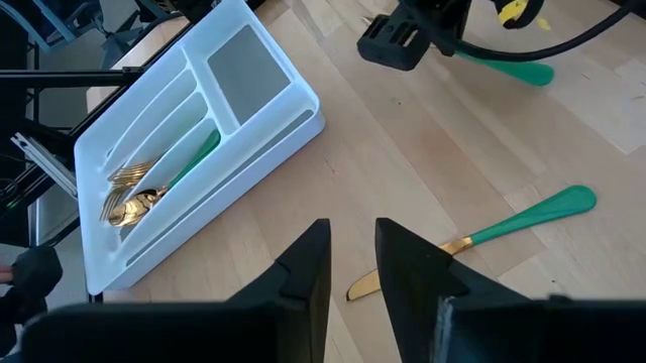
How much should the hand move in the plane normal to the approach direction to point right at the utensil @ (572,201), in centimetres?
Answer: right by 19.6, down by 5.5
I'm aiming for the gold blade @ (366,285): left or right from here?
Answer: right
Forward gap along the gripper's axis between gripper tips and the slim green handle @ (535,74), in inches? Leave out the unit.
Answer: 9.5
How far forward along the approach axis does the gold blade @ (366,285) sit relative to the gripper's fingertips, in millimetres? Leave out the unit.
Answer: 170
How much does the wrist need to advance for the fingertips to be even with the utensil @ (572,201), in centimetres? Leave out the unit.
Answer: 15.0
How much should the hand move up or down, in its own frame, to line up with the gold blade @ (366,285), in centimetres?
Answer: down by 15.5
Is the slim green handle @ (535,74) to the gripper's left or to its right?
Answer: right
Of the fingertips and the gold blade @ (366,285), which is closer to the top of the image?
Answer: the fingertips
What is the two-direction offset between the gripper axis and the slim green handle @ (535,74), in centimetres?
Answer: right by 19.8, up by 4.0
